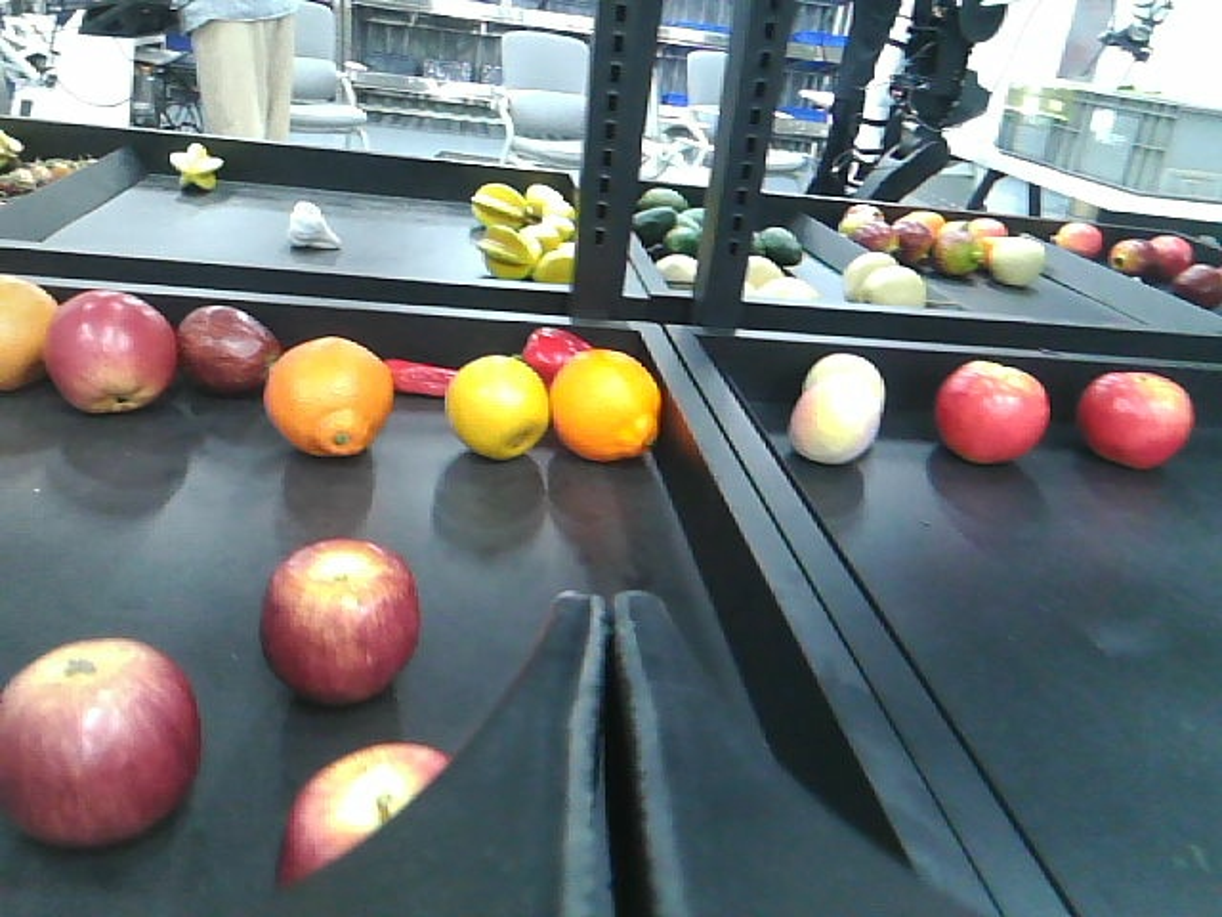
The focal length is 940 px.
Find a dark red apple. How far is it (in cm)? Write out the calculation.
Position in the image: (990, 409)
Endpoints: (992, 362), (992, 463)
Size in pixels = 463 - 362 = 101 px
Physical size ≈ 9.5 cm
Distance = focal length * physical size / size in pixels = 940 * 9.5 / 101 = 88.4 cm
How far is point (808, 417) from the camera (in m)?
0.82
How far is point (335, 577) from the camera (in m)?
0.48
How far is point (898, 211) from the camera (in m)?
1.75
